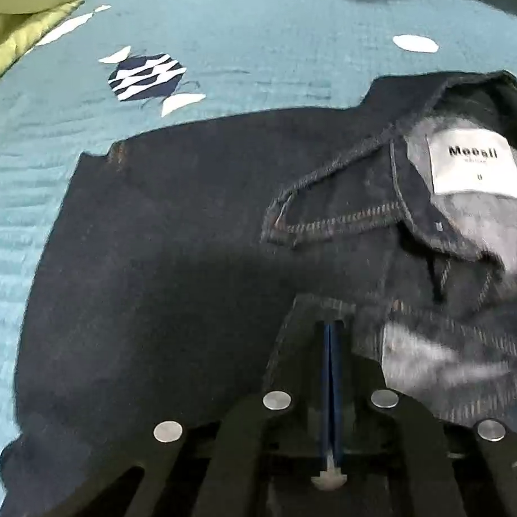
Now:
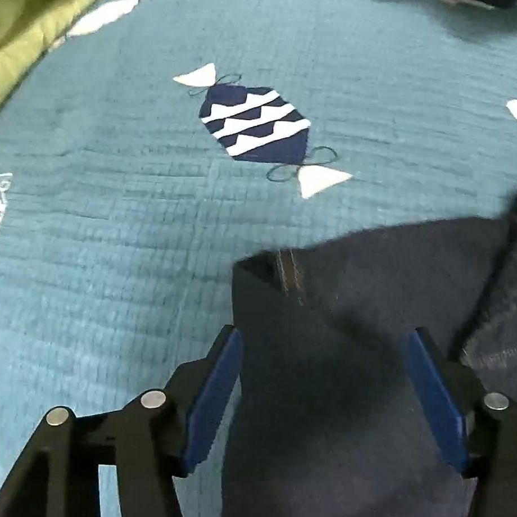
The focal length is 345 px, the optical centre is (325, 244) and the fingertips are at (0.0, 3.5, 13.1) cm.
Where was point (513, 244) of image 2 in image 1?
[350, 120]
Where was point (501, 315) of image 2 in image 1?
[327, 183]
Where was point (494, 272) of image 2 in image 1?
[325, 146]
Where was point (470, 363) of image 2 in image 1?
[279, 228]
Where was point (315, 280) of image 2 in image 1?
[135, 158]
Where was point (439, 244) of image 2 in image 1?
[263, 127]
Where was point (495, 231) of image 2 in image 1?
[335, 117]
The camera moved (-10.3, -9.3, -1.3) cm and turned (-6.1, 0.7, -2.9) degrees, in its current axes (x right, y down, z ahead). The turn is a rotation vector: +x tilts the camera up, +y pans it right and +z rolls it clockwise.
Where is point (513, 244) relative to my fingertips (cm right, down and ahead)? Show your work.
Match in image 1: (350, 120)
Lens distortion: large, but it mostly cancels out here
Corrected for the turn = (350, 120) rotated by (6.1, -0.7, 2.9) degrees = (354, 78)
Shift in y = 78 − 244 = -166 px
Pixels from centre = 78 − 244 = -166 px
Depth = (focal length × move down − pixels from centre × move ahead) ÷ shift = (345 × (-9.3) − (-166) × (-1.3)) ÷ (-166) = (-3208.5 − 215.8) ÷ (-166) = -3424.3 ÷ (-166) = 20.6 cm
Right of the camera ≈ 12.6 cm
Down from the camera ≈ 0.0 cm
From the fingertips = (right, down, depth) − fingertips = (12.6, 0.0, 20.6) − (0.0, 3.5, 13.1) = (12.6, -3.5, 7.5) cm
Between the fingers? no
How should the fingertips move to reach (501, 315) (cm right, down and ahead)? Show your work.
Match in image 1: (327, 183)
Lens distortion: too large to triangulate
Estimated depth ≈ 18.1 cm
Right of the camera ≈ 10.4 cm
Down from the camera ≈ 4.2 cm
From the fingertips = (right, down, depth) − fingertips = (10.4, 4.2, 18.1) − (0.0, 3.5, 13.1) = (10.4, 0.7, 5.0) cm
Between the fingers? no
